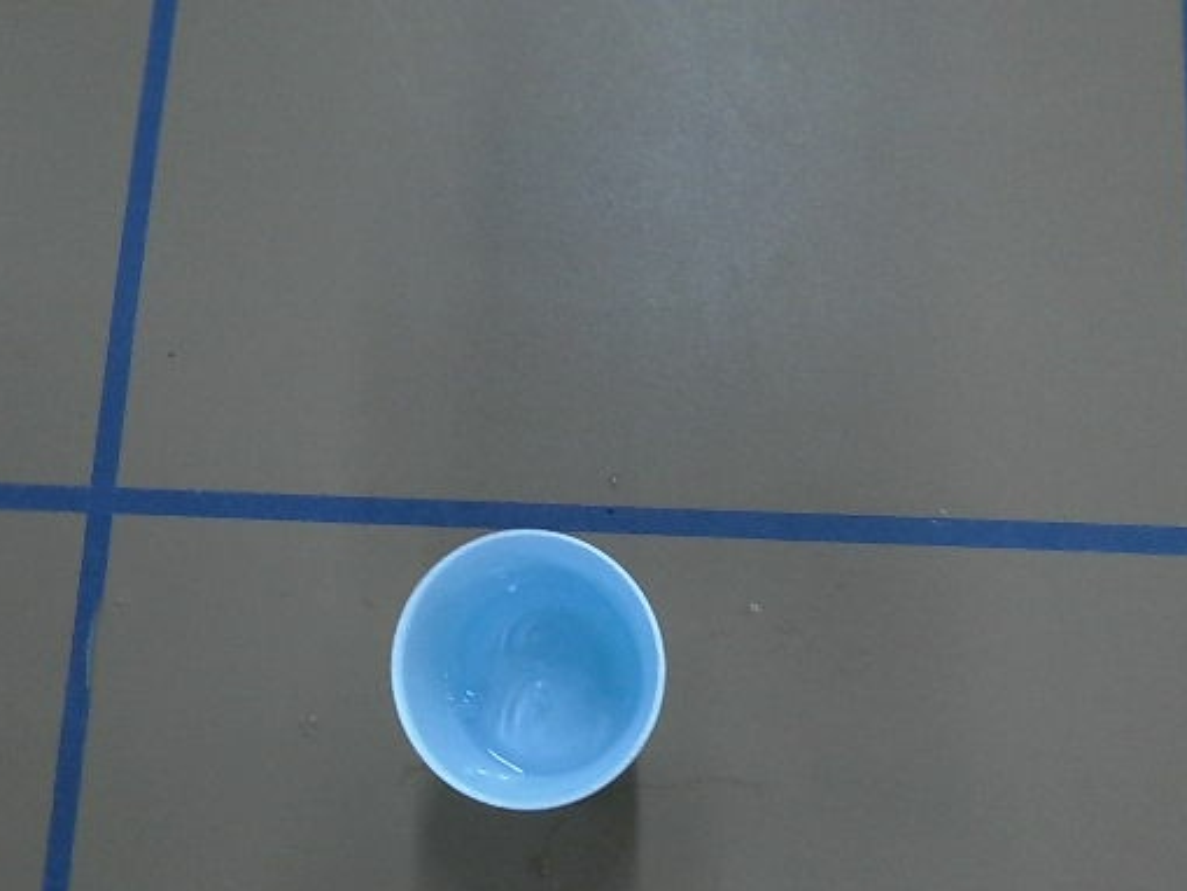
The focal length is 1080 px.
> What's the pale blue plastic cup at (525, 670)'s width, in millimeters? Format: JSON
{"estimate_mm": 79}
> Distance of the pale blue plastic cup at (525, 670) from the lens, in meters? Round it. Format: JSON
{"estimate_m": 0.36}
